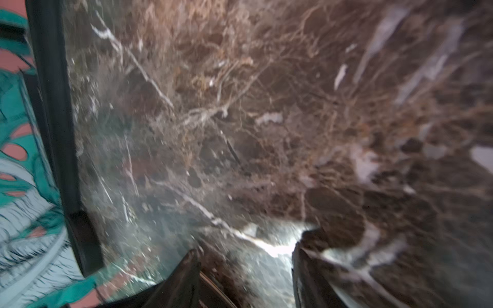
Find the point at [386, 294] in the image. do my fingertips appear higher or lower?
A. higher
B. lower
A.

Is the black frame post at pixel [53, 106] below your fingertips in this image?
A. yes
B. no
B.

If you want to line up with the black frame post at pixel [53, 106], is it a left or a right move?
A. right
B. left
B.

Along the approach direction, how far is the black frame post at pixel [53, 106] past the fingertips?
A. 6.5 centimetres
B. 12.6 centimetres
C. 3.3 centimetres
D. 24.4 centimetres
D.

